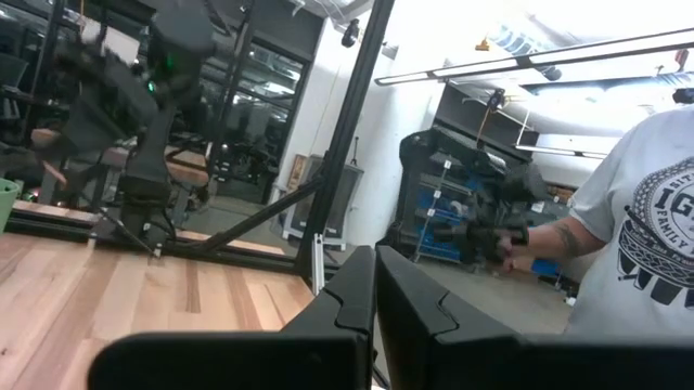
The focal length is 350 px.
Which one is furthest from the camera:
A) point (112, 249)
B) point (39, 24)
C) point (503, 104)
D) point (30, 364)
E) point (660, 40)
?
point (503, 104)

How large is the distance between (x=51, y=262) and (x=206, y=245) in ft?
0.849

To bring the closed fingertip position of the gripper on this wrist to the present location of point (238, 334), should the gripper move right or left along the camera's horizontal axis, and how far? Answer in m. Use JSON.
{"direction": "left", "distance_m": 0.021}

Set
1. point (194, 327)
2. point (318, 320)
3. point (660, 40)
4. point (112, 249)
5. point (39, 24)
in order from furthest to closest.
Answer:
point (39, 24) > point (660, 40) > point (112, 249) > point (194, 327) > point (318, 320)

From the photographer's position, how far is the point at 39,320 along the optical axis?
0.404 meters

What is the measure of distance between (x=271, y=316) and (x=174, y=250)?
26.7cm

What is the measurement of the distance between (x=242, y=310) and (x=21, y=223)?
0.415 m

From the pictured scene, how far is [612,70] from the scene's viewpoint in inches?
120.06

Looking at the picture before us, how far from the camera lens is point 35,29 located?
3406 millimetres

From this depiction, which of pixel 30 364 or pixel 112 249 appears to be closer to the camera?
pixel 30 364

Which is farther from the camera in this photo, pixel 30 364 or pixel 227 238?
pixel 227 238

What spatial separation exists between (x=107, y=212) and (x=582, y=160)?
5.233 m

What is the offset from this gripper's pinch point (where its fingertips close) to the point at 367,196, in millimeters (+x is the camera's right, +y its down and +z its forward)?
(192, -44, 3992)

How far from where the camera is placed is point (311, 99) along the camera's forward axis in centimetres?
442.9

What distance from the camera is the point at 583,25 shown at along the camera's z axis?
2.866 meters

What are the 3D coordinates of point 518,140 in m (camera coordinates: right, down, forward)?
(2.372, -0.821, 4.899)

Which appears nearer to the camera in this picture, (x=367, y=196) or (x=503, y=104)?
(x=367, y=196)

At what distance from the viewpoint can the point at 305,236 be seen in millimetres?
805

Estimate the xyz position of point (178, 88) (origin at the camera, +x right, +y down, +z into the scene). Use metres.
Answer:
(-0.223, -0.144, 0.455)

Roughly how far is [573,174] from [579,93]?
1331 millimetres

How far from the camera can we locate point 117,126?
39.1 centimetres

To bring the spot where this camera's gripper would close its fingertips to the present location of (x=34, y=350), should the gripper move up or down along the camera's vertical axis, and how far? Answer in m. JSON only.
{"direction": "down", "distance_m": 0.138}

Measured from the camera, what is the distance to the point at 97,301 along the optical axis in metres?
0.473

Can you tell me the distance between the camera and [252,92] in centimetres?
448.3

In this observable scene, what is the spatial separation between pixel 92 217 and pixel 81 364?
1.565ft

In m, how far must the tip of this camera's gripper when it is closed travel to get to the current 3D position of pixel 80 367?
0.407

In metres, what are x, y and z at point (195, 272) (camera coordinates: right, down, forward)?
(-0.291, 0.139, 0.662)
